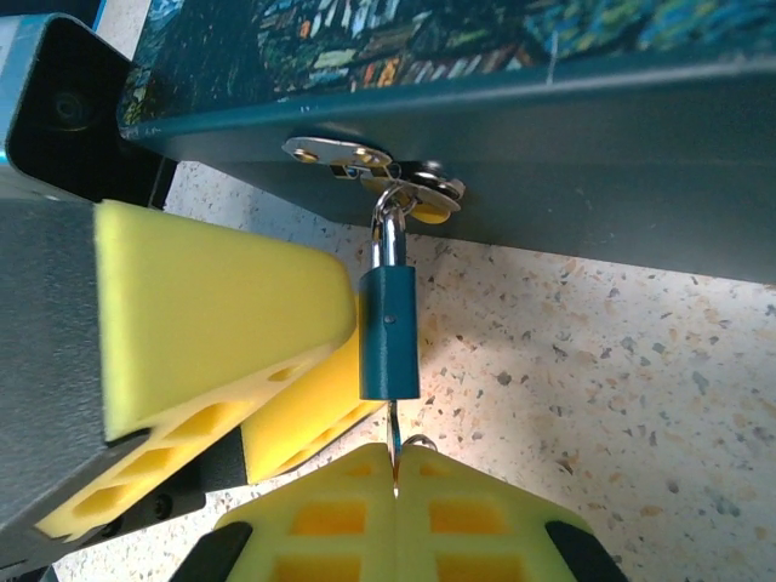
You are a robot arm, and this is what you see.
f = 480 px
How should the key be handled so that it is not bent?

It should be kept aligned with the keyhole and turned gently, without any sideways force.

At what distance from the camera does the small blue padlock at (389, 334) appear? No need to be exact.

I'd say 9 centimeters.

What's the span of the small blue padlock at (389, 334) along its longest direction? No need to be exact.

4 centimeters or so.

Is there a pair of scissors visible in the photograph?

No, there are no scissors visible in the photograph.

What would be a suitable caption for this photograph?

Yellow robotic gripper fingers hold a key in a padlock that hangs from a metal latch.

